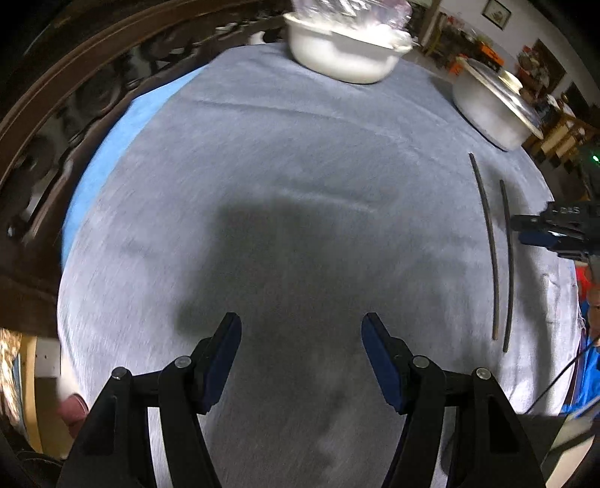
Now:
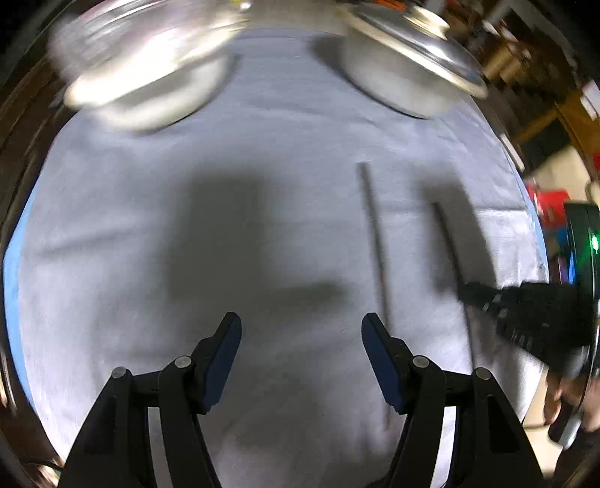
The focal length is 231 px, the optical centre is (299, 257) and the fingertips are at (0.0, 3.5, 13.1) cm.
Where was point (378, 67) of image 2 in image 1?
[477, 101]
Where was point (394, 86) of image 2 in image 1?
[486, 117]
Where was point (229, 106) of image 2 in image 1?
[387, 91]
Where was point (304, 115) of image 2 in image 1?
[431, 114]
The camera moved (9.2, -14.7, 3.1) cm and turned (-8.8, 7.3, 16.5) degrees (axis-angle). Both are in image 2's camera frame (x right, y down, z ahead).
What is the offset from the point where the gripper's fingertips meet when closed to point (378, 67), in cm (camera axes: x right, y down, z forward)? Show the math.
Same point in image 1: (477, 101)
Lens distortion: too large to triangulate
Depth by eye ≈ 17.6 cm
Right of the camera ≈ 8.7 cm
Down from the camera ≈ -20.7 cm
From the fingertips = (right, down, depth) - fingertips = (8.7, -20.7, 17.6) - (0.0, 3.5, 13.1) = (8.7, -24.2, 4.5) cm
Would the fingertips close on that exact spot? no
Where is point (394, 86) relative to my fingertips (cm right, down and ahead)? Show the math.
Same point in image 1: (486, 117)
Lens distortion: too large to triangulate
Depth by eye ≈ 18.8 cm
Right of the camera ≈ 10.6 cm
Down from the camera ≈ -19.1 cm
From the fingertips = (right, down, depth) - fingertips = (10.6, -19.1, 18.8) - (0.0, 3.5, 13.1) = (10.6, -22.6, 5.7) cm
Would the fingertips close on that exact spot? no
